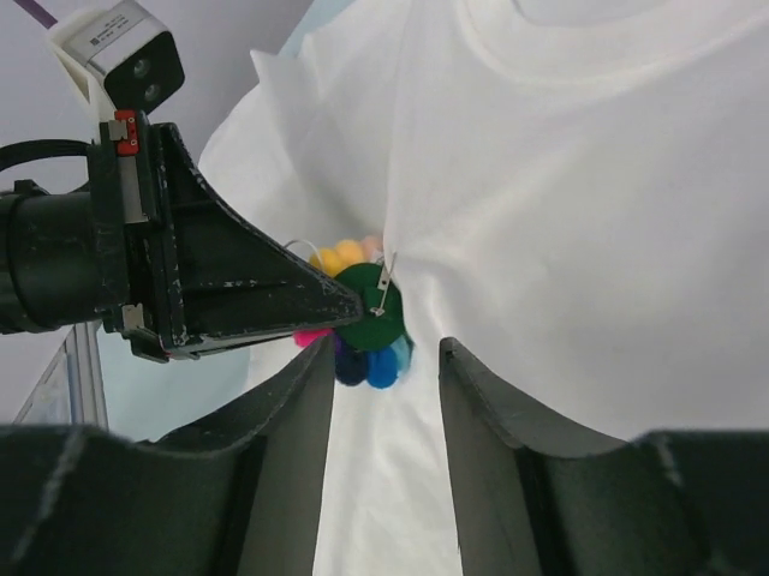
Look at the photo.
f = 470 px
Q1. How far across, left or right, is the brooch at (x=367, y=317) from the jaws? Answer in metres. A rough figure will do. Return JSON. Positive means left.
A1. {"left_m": 0.01}

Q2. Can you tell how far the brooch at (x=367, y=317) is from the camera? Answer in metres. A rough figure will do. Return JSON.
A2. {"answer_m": 0.23}

